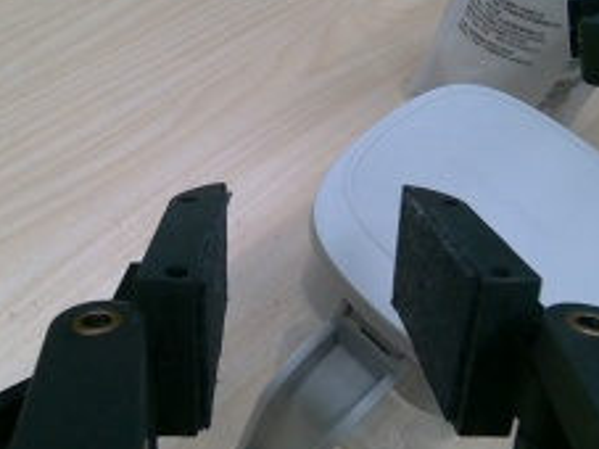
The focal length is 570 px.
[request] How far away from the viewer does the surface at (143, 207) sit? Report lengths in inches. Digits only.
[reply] 10.4
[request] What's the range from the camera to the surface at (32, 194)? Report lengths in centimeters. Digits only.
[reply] 25.8
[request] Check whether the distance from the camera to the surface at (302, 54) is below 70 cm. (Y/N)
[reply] Y
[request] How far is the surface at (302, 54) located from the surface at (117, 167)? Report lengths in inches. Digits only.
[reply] 5.4
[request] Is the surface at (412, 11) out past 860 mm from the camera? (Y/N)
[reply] N
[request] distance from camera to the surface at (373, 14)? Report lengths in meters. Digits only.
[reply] 0.380
